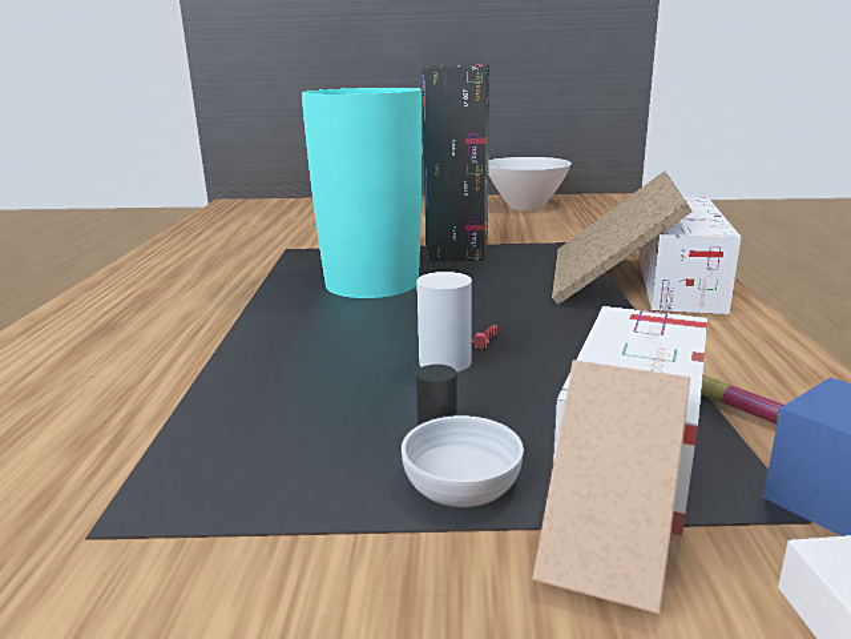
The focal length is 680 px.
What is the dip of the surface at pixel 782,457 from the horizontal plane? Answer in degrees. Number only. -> 90
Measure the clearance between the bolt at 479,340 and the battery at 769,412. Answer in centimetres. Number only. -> 12.4
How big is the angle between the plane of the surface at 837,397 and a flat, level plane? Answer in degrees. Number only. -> 0
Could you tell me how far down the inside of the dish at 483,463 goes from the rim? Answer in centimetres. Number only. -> 1.2
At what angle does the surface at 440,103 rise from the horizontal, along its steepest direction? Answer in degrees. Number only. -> 90
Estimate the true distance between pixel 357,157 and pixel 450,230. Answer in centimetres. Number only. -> 14.7
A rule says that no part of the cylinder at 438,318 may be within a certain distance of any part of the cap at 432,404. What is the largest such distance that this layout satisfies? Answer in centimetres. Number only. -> 5.4
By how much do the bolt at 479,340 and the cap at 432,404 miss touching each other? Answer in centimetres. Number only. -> 9.1
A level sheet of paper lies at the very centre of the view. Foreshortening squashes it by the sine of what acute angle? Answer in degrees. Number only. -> 22
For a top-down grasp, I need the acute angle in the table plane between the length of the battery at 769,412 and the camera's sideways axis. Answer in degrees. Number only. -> 52
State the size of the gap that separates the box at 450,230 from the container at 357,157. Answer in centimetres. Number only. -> 3.2
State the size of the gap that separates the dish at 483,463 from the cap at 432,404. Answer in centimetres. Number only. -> 0.7
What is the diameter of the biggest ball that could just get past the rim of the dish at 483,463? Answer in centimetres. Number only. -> 4.9
